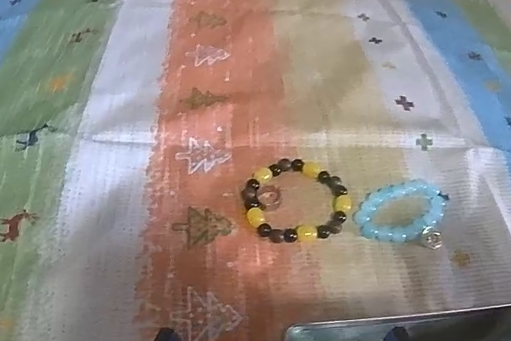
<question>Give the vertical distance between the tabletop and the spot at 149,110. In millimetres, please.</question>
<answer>Roughly 0 mm.</answer>
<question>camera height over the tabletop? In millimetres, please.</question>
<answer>Roughly 241 mm.</answer>
